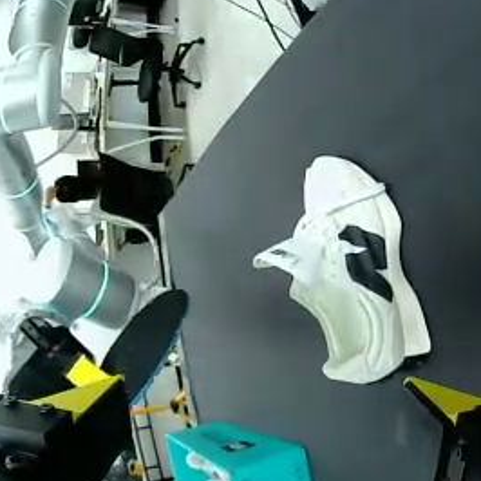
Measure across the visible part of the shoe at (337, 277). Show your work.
Actual span ≈ 14.3 cm
Edges: (299, 303), (400, 237)
Span in the image = √((400 - 299)² + (303 - 237)²) = 121 px
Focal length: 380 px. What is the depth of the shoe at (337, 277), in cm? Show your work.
Depth = focal length · actual span / span in the image = 380 · 14.3 / 121 = 44.9 cm
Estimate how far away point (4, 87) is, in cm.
48.0
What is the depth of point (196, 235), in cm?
101.9
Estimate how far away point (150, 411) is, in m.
2.46
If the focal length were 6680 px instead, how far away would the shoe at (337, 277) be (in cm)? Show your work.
Depth = focal length · actual span / span in the image = 6680 · 14.3 / 121 = 789.5 cm
